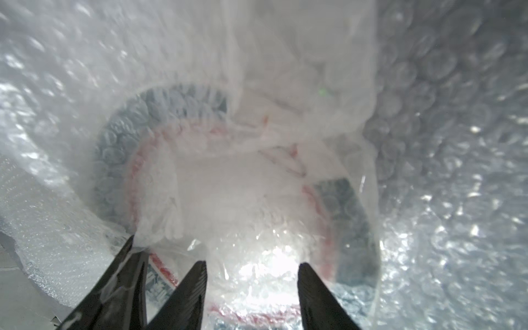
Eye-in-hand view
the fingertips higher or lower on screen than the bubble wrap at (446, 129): Lower.
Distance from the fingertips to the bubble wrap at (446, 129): 10.4 cm.
